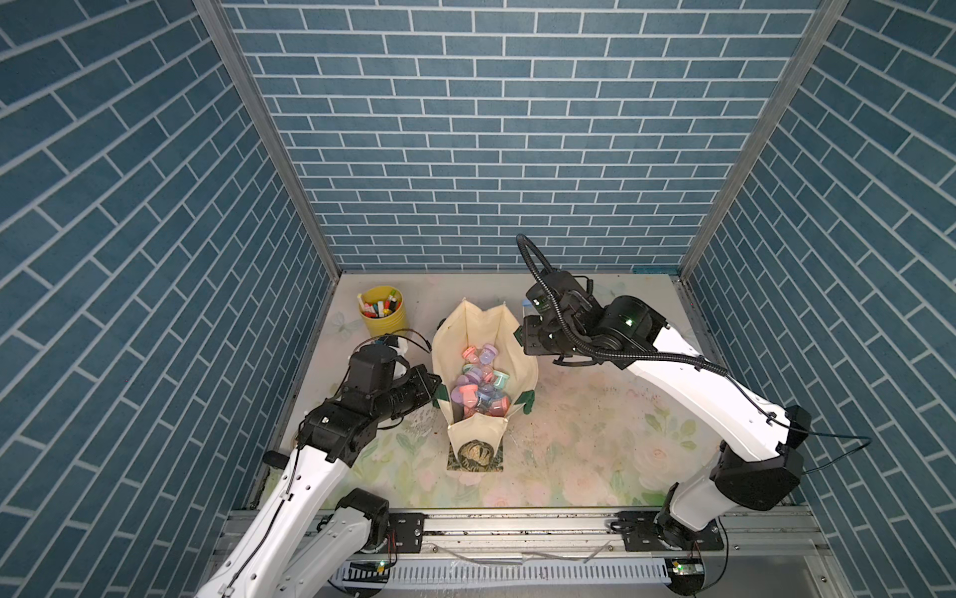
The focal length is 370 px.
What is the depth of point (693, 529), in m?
0.63
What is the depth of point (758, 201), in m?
0.94
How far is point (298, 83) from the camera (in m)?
0.83
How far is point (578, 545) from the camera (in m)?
0.74
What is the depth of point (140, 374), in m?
0.58
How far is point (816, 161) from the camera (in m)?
0.76
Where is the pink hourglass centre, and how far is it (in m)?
(469, 352), 0.972 m
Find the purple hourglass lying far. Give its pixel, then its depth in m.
(486, 352), 0.952 m
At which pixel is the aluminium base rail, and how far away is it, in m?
(442, 555), 0.735 m
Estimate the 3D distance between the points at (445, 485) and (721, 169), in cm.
106.8
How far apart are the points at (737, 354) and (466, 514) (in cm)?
82.9
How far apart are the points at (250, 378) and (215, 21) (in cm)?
73.2
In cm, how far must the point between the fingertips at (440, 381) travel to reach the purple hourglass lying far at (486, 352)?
23.0
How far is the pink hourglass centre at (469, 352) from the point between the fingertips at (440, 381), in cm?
23.6
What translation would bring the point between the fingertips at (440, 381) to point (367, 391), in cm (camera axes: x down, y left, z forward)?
-3.0, 7.4, -20.8
